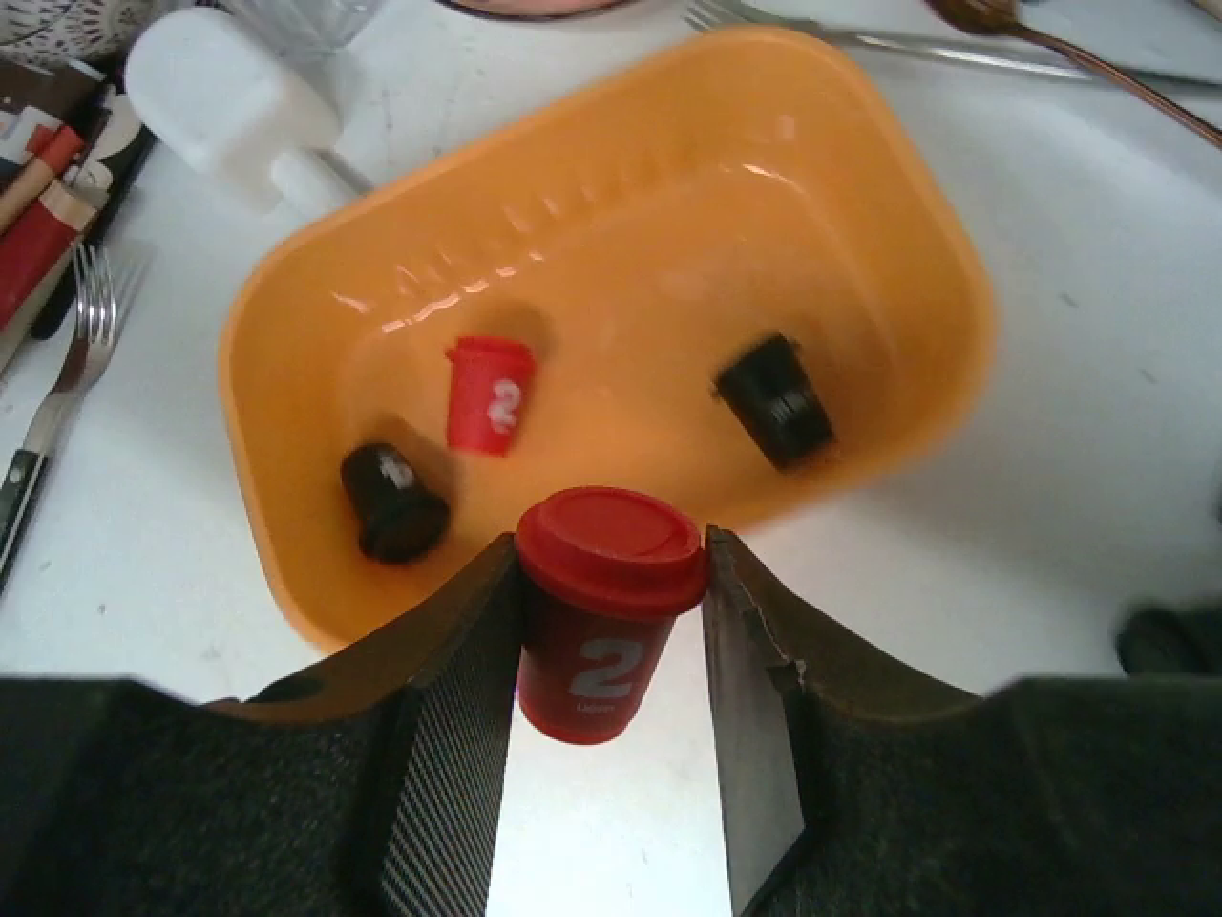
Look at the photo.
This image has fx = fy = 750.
How far does the black-lidded cup at column 766, row 390 lie from the point of view of this shot? Tell me briefly.
I'd say 25.7 cm.
Determine whether the black-lidded cup at column 766, row 390 is narrower than 5 cm. Yes or no?
Yes.
real length of the black-lidded cup at column 766, row 390? Tell me briefly.
4.2 cm or so.
Tell me the distance between the camera and the fork at column 96, row 335. Tell me briefly.
Depth: 35.8 cm.
Estimate the true distance between the black-lidded cup at column 766, row 390 and the fork at column 96, row 335. Tell me briefly.
Just about 32.1 cm.
